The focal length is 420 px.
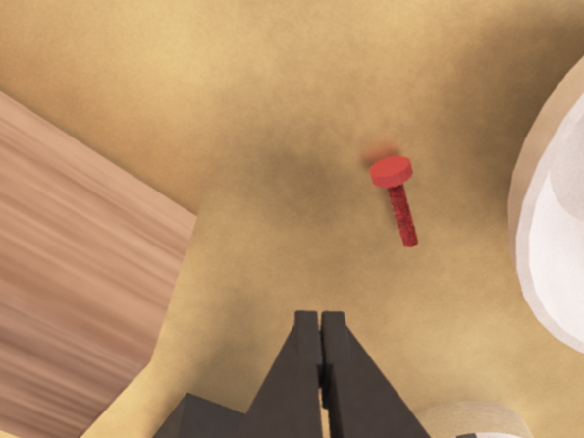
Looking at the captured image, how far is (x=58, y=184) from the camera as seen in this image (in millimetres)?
103

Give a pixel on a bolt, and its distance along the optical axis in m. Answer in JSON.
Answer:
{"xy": [394, 179], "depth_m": 0.120}

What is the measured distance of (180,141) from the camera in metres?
0.124

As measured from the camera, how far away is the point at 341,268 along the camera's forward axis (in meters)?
0.150

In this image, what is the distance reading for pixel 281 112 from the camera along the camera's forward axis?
12.1 centimetres

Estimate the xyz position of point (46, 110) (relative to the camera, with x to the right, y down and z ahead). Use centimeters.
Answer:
(-7.0, -3.1, 11.8)

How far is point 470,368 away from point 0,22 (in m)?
0.201

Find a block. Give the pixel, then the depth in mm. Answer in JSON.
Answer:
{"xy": [36, 265], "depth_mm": 83}

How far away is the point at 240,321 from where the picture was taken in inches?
6.33

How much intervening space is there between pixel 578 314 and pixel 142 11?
14.8 cm

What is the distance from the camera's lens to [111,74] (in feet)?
0.373

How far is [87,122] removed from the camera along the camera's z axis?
0.394ft

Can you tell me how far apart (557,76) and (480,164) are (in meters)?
0.030

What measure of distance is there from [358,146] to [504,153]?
0.148 ft

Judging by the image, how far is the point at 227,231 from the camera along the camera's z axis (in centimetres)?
14.0

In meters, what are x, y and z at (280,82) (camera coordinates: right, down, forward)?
(-0.003, -0.038, 0.117)
